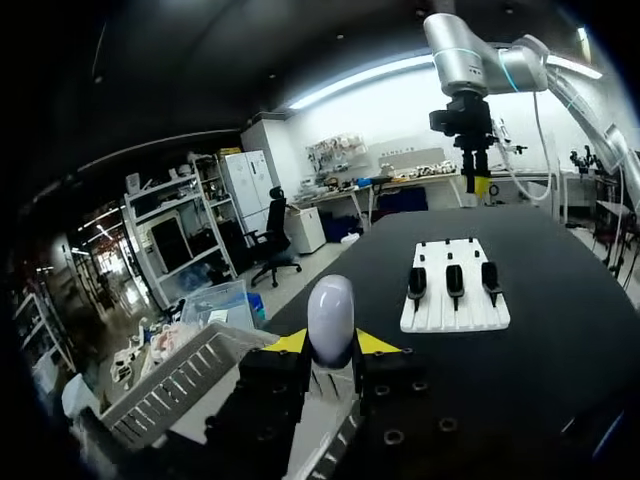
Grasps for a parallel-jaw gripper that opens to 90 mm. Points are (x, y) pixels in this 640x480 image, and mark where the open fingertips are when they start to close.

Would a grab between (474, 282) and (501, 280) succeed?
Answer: Yes

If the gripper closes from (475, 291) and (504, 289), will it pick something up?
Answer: Yes

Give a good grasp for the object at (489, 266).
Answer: [[475, 289], [503, 287]]

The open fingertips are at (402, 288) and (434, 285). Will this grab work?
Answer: Yes

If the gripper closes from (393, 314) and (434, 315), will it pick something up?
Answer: No

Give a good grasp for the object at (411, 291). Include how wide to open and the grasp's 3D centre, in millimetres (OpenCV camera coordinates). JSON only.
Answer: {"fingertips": [[402, 294], [433, 292]], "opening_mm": 50, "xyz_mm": [129, 65, 306]}

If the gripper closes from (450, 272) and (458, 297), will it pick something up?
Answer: No

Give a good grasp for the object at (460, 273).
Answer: [[439, 292], [469, 290]]

